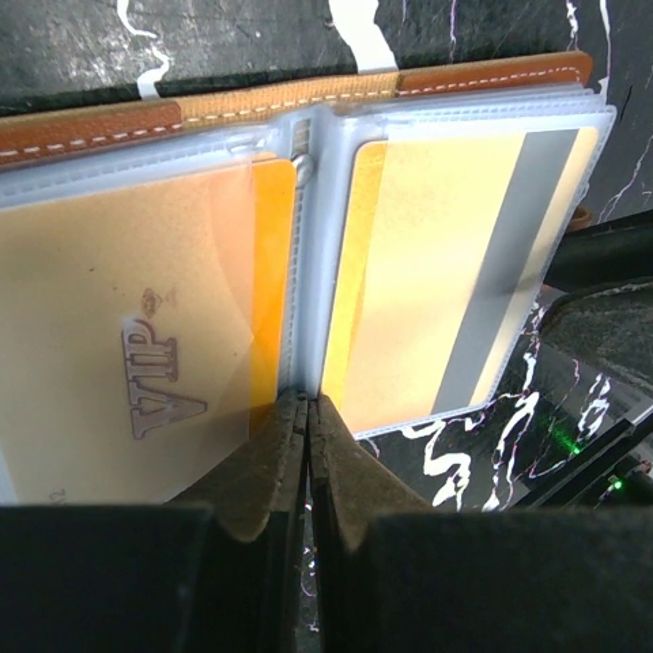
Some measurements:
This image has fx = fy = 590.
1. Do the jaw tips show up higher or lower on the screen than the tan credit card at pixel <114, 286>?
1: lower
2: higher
1
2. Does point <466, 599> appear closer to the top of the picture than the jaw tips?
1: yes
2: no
2
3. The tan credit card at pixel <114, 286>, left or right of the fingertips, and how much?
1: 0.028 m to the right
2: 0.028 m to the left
2
